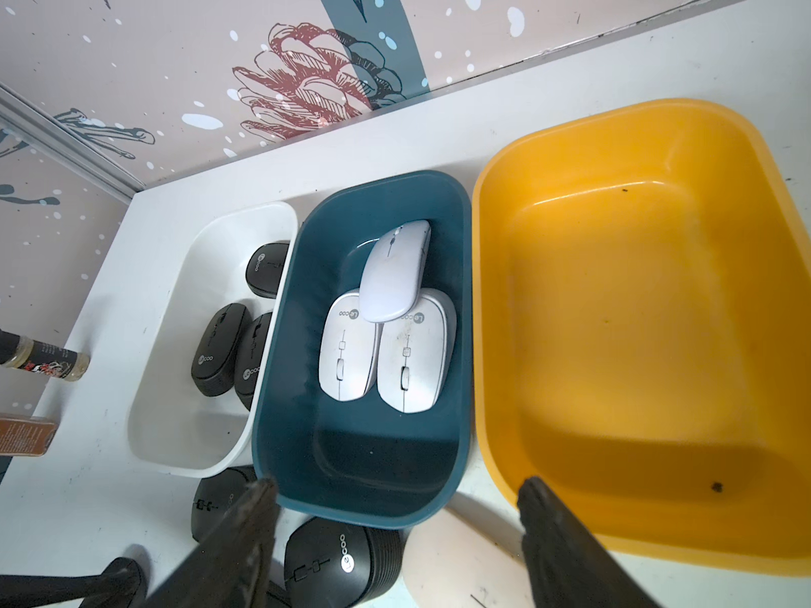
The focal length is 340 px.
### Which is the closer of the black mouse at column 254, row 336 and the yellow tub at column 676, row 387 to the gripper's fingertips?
The yellow tub.

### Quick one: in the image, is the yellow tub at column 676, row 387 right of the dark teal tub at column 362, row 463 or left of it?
Right.

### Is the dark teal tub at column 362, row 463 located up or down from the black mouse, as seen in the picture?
Down.

